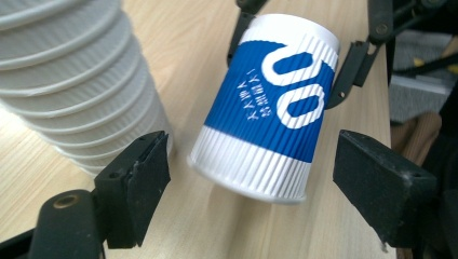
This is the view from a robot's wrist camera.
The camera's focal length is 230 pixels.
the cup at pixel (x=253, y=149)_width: 5.7 cm.
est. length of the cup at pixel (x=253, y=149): 9.1 cm.
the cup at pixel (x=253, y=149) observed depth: 11.1 cm.
